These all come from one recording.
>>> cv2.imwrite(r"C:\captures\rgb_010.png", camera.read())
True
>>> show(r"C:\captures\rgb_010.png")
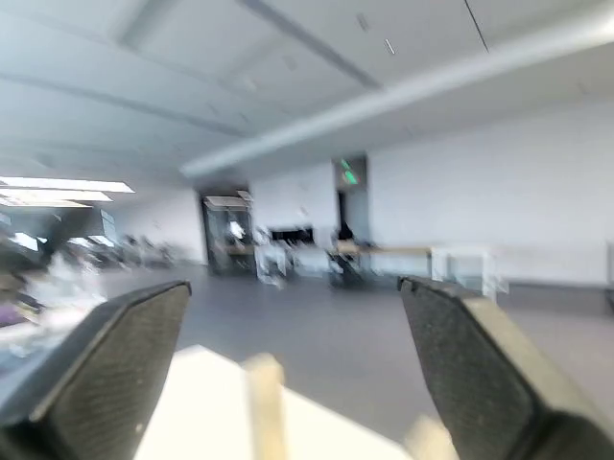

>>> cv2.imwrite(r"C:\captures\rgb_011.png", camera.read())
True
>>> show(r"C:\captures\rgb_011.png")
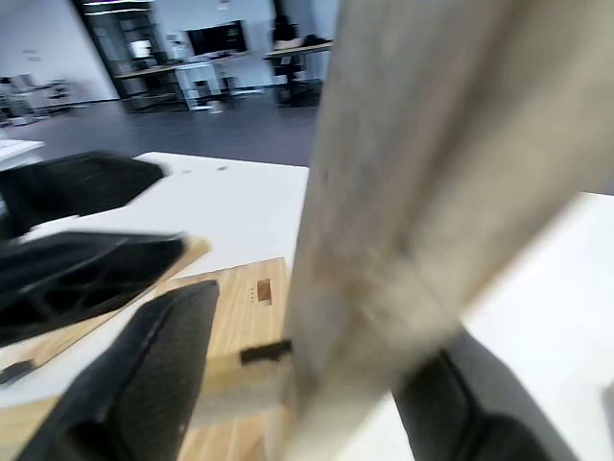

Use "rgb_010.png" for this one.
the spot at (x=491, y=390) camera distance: 0.059 m
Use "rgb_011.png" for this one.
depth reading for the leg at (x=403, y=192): 0.049 m
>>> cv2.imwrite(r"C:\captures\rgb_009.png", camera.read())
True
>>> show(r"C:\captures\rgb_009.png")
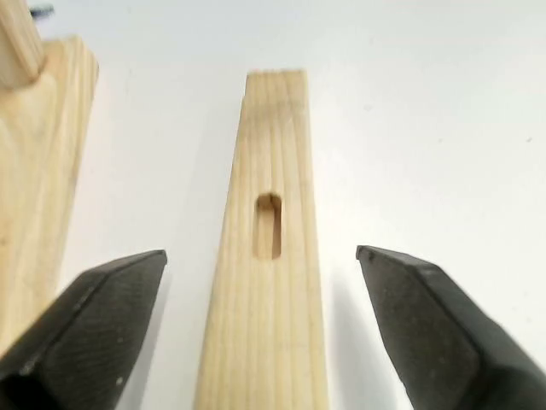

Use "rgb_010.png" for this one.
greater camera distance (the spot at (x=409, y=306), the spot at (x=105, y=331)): the spot at (x=409, y=306)
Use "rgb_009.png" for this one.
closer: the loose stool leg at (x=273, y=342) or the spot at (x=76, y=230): the loose stool leg at (x=273, y=342)
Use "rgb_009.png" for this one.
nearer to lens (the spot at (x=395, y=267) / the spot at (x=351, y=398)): the spot at (x=395, y=267)
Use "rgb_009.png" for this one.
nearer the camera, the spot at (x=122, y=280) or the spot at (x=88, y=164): the spot at (x=122, y=280)
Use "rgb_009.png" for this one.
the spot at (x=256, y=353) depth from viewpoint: 0.083 m
